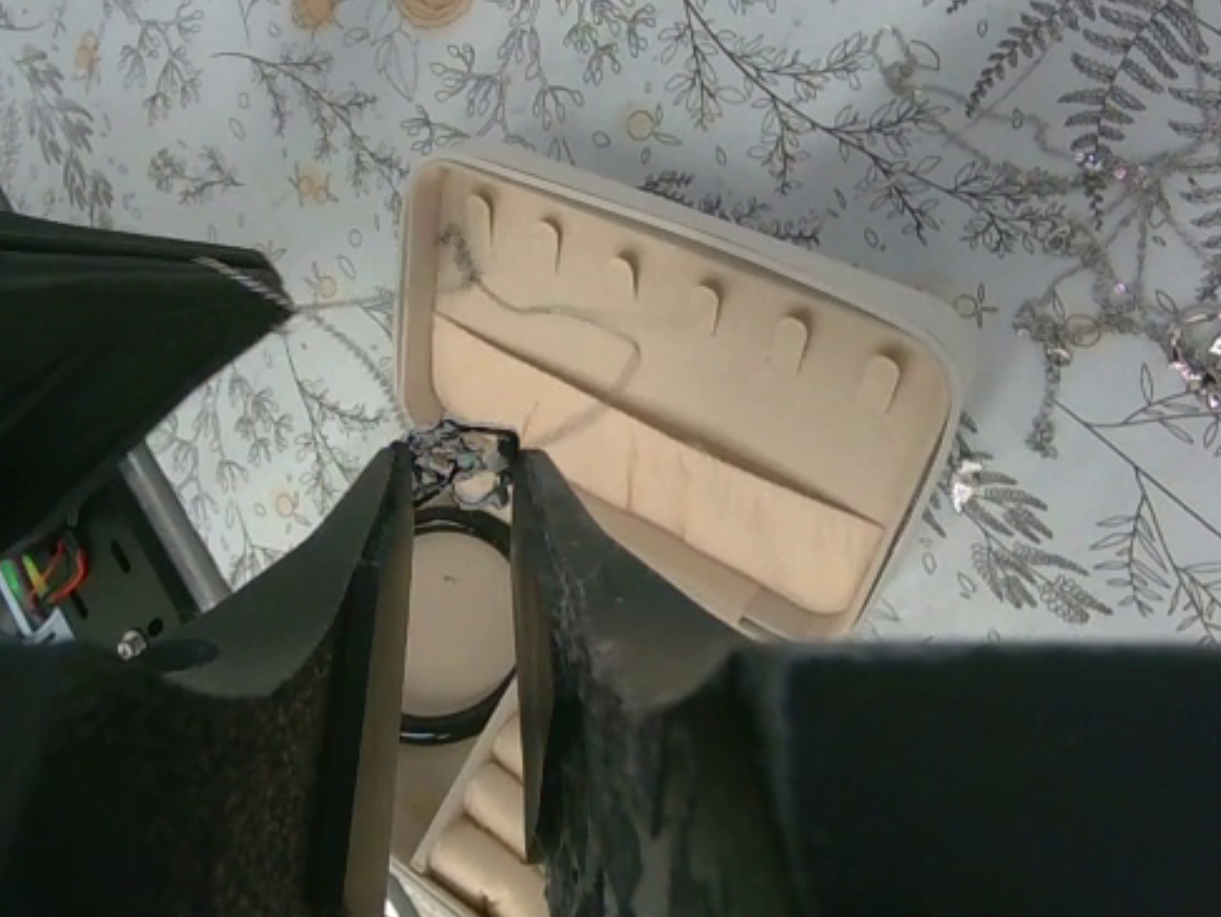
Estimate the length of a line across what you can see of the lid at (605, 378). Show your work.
Real span ≈ 15.8 cm
Edges: (400, 304), (926, 495)
Span in pixels = √((926 - 400)² + (495 - 304)²) = 560 px
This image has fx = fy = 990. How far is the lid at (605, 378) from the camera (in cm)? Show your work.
Distance from the camera = focal length · real span / span in pixels = 990 · 15.8 / 560 = 27.9 cm
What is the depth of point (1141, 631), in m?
0.245
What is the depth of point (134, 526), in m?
0.426
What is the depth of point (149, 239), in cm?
20.6
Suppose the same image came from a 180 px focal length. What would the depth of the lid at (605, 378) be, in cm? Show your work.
Distance from the camera = focal length · real span / span in pixels = 180 · 15.8 / 560 = 5.1 cm
